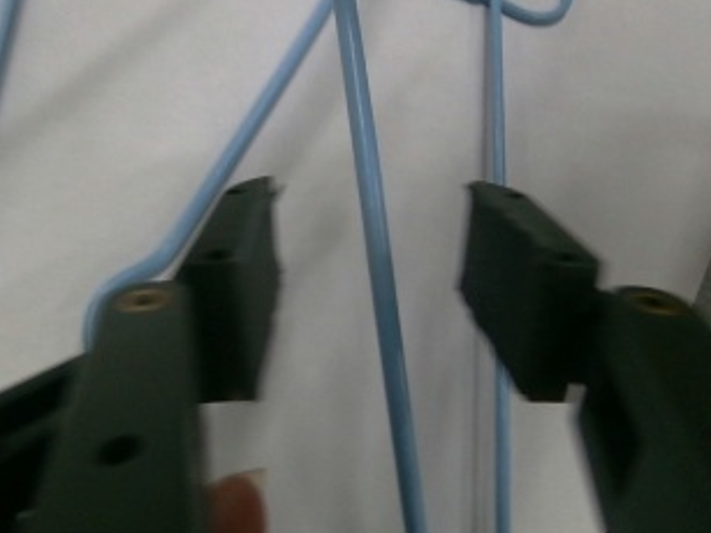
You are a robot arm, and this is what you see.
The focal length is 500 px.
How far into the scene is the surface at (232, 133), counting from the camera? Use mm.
151
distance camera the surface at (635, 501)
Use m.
0.06
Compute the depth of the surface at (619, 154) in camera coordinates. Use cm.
20
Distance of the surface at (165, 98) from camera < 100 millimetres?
no
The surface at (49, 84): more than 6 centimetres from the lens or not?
yes
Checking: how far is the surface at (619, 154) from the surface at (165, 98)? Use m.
0.17
